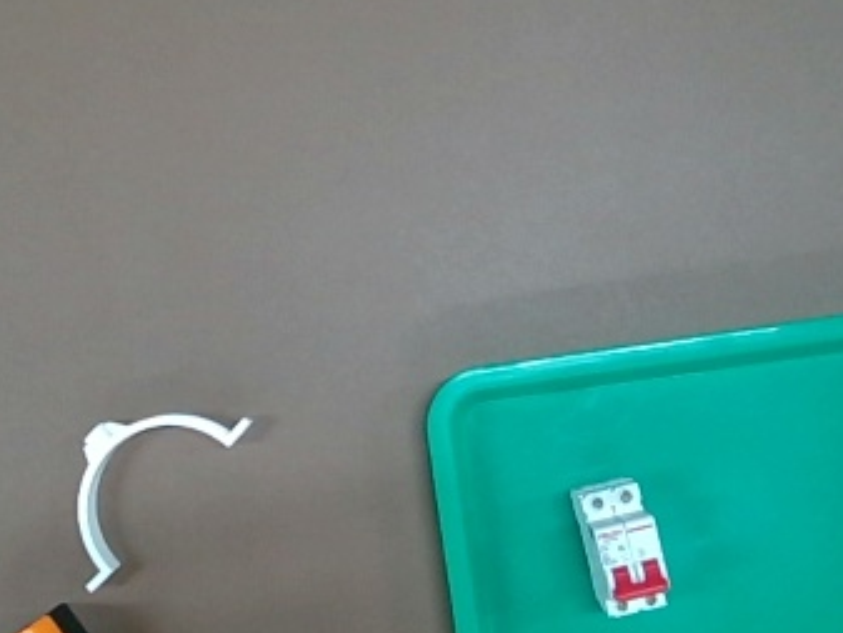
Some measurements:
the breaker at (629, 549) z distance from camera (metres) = 0.556
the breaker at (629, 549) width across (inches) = 1.6
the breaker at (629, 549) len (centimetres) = 7.5
